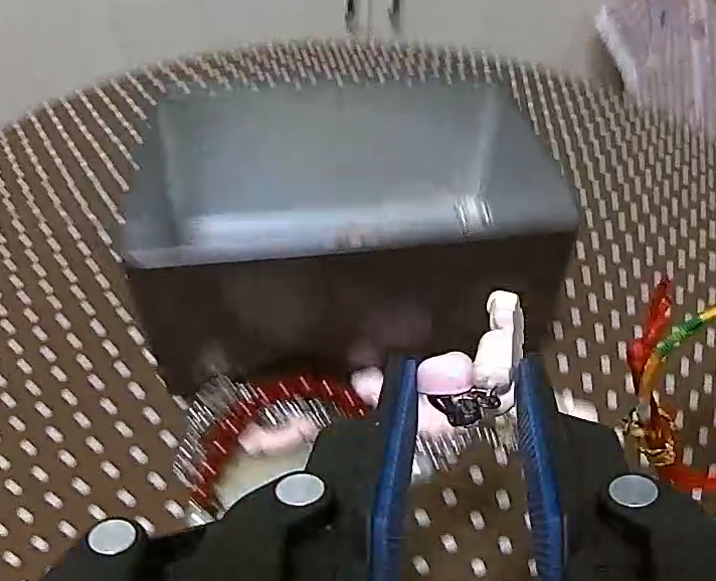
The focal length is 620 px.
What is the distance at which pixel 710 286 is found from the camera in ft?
0.818

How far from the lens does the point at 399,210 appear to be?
0.275m

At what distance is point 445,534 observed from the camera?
178 millimetres

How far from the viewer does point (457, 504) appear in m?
0.185

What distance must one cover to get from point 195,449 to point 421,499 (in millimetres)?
73

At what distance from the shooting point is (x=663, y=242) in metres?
0.270

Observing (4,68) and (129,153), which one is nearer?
(129,153)

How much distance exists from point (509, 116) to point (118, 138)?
21.2 cm

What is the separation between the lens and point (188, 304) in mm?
178

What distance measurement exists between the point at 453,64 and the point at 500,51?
629mm

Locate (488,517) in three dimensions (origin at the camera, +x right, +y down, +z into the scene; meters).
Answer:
(0.038, 0.071, 0.182)

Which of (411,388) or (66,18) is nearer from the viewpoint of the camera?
(411,388)

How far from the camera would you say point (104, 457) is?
19.2cm

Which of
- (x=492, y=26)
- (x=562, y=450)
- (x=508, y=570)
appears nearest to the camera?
(x=562, y=450)

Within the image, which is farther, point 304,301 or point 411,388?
point 304,301

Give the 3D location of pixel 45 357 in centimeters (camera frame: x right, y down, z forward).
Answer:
(-12.2, 2.8, 22.0)

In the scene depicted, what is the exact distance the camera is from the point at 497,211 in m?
0.251

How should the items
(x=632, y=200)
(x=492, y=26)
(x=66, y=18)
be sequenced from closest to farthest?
(x=632, y=200) → (x=66, y=18) → (x=492, y=26)

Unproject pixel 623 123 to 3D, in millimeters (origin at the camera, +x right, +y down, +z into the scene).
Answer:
(161, -102, 347)

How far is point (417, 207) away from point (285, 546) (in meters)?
0.215

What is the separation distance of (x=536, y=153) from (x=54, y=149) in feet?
0.835

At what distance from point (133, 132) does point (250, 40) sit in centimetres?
60.6

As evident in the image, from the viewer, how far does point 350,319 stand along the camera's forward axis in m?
0.191
